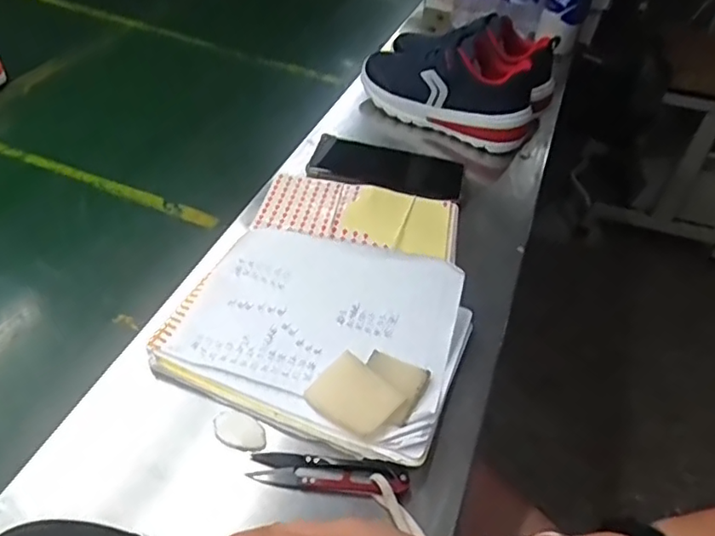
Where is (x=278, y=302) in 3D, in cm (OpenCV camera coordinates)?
(-6.4, 2.8, 48.9)

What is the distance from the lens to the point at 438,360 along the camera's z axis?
462 millimetres

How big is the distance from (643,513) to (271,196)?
1.163 metres

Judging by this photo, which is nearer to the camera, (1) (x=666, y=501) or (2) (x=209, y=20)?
(2) (x=209, y=20)

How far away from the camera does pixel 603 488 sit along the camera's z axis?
1299 millimetres

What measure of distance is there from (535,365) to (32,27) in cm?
123.0

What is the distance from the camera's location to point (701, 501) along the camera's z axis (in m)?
1.343

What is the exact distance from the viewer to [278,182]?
618 mm

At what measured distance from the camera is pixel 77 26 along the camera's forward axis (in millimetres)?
1064

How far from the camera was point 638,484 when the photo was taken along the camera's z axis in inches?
52.80

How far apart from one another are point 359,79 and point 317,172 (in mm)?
204

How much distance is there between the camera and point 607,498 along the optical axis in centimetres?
128.3

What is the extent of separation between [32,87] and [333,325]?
553 millimetres

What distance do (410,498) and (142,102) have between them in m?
0.617

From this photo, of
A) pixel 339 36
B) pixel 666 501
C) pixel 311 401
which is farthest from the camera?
pixel 666 501

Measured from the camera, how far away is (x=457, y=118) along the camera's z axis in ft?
2.313

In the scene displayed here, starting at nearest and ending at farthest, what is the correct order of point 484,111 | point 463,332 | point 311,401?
point 311,401 < point 463,332 < point 484,111

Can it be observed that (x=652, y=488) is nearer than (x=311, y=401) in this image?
No

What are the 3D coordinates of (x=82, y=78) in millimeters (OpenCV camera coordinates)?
(-348, -240, 767)

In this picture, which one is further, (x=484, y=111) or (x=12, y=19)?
(x=12, y=19)

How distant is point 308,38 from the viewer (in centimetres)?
107.7

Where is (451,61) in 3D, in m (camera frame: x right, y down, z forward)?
(0.105, -0.230, 0.675)

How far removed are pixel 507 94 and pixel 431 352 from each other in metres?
0.350
